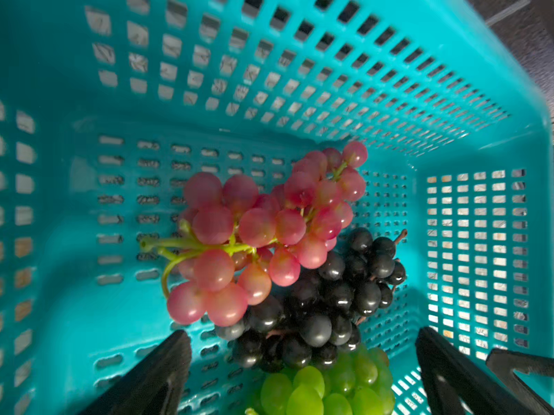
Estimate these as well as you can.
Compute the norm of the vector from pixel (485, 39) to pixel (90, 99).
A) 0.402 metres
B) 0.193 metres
B

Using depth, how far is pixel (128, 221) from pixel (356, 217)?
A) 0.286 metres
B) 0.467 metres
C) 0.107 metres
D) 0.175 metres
D

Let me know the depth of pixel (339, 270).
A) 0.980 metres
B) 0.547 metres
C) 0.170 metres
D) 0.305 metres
C

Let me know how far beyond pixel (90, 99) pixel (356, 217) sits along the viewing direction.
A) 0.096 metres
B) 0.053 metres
A

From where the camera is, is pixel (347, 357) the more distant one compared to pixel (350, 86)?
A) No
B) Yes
B

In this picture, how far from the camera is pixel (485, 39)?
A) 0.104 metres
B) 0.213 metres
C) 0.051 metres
A

